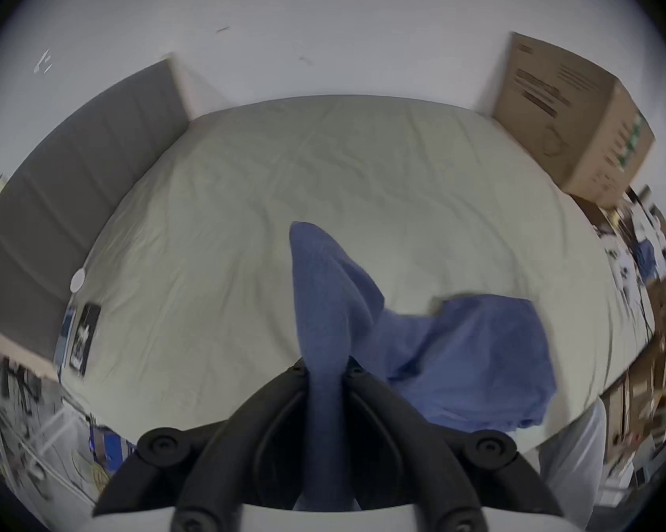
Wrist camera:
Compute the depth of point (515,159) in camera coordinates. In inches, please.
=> Its depth is about 20.8 in.
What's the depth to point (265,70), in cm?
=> I'd estimate 69.0 cm.
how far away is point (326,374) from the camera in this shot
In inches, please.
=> I'd say 3.5 in.
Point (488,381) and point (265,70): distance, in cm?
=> Best guess: 119.6 cm.
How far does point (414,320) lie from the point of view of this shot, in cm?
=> That's 27.9 cm.
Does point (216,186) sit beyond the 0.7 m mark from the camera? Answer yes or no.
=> No
